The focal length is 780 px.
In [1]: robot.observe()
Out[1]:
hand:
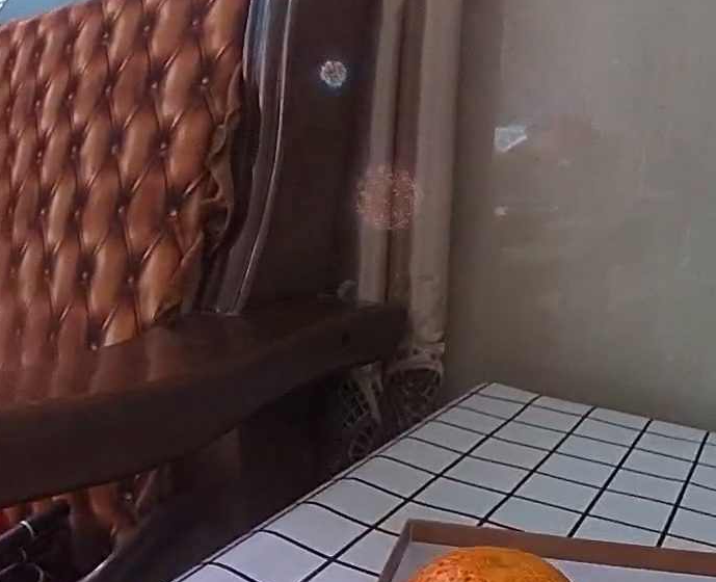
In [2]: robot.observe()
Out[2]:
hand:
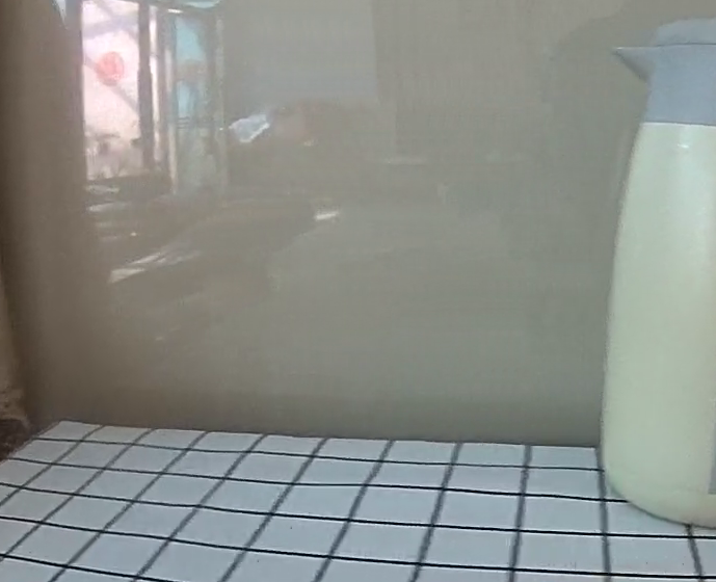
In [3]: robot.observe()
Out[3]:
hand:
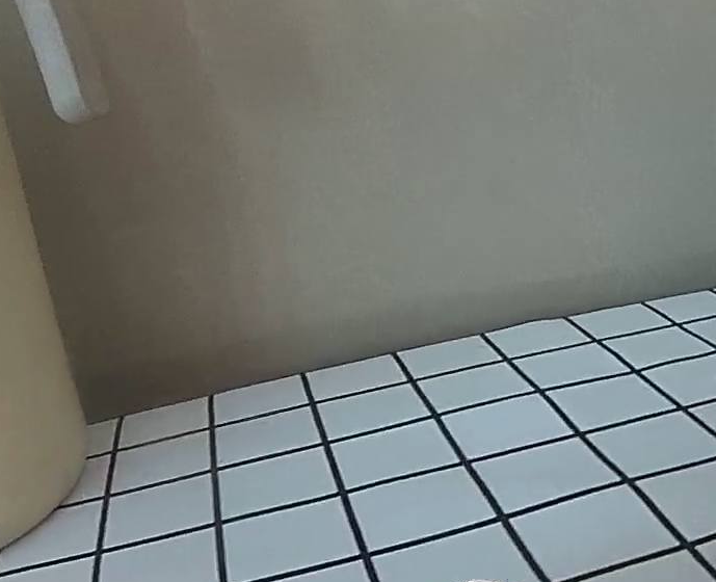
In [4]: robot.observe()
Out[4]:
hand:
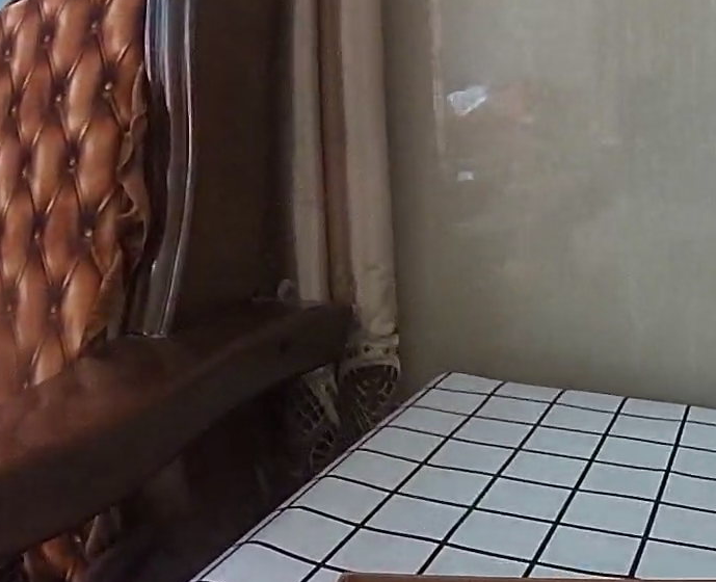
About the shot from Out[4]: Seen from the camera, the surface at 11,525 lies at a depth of 32.6 cm.
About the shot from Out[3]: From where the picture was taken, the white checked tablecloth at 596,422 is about 29.9 cm away.
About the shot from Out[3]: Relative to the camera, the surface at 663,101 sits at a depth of 41.6 cm.
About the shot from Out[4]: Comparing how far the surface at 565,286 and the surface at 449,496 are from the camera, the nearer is the surface at 449,496.
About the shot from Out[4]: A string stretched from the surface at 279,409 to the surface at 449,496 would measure 20.4 cm.
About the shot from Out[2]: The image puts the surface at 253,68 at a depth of 55.2 cm.
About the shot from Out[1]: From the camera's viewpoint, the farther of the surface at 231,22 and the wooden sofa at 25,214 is the wooden sofa at 25,214.
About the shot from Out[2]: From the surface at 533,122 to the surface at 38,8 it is 41.6 cm.
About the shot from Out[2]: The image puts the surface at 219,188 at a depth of 57.5 cm.
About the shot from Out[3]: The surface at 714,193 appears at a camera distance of 43.5 cm.
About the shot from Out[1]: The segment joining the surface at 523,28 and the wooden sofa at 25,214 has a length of 47.0 cm.
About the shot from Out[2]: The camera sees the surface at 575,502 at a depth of 42.4 cm.
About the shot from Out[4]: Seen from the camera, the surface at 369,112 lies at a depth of 61.0 cm.
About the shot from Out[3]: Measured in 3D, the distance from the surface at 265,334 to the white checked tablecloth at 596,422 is 18.5 cm.
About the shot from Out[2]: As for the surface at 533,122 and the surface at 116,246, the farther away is the surface at 116,246.
